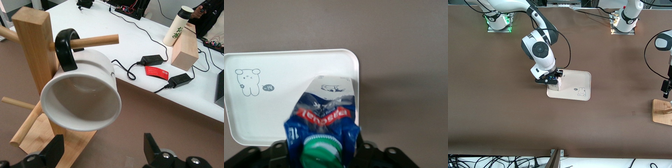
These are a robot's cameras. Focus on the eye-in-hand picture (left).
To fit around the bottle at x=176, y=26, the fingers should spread 6.7 centimetres.
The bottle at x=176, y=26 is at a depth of 75.3 centimetres.
